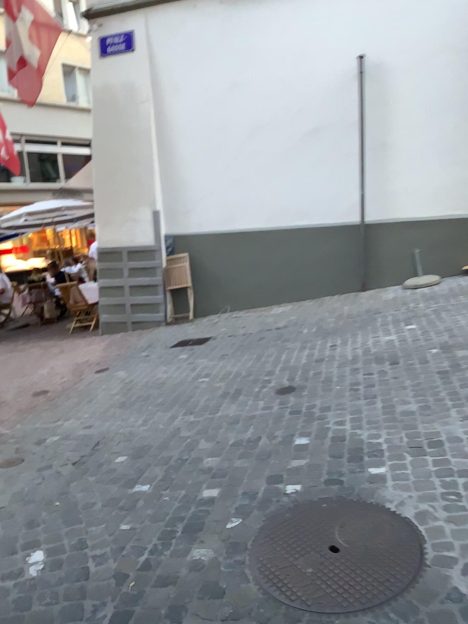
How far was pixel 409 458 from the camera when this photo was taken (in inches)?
106

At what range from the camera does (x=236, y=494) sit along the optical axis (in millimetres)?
2643

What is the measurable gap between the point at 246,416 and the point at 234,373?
3.41 feet

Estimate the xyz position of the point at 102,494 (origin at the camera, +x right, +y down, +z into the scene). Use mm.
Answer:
(-713, 1036, 2842)

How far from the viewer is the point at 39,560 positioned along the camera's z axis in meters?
2.29

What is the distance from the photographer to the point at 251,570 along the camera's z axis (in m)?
2.06

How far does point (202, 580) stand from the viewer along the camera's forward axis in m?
2.06

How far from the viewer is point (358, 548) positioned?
6.87ft

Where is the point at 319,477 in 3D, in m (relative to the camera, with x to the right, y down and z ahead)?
(0.44, 0.88, 2.65)

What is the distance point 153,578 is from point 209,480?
76cm

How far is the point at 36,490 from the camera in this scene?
3.01 meters

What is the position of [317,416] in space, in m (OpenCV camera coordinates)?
(0.55, 0.73, 3.41)

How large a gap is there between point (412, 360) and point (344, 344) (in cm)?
87

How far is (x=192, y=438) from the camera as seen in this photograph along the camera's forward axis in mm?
3439

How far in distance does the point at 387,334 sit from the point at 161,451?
2487mm

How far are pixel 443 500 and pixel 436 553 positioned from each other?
1.14 ft

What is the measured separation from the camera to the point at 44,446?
375cm
